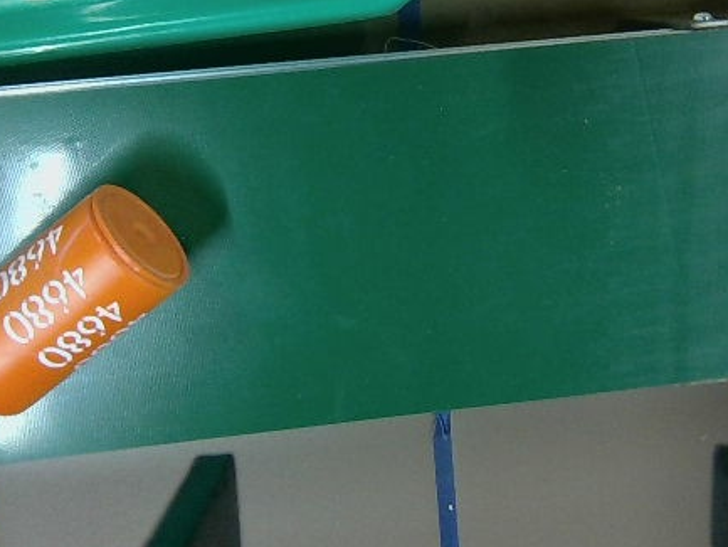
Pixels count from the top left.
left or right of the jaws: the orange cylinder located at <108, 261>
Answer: Left, no doubt.
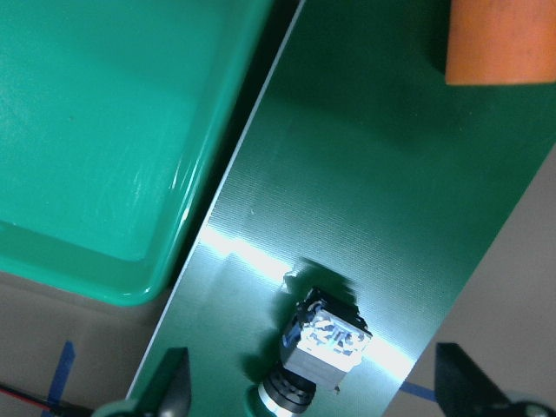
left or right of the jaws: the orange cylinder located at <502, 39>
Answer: Right, no doubt.
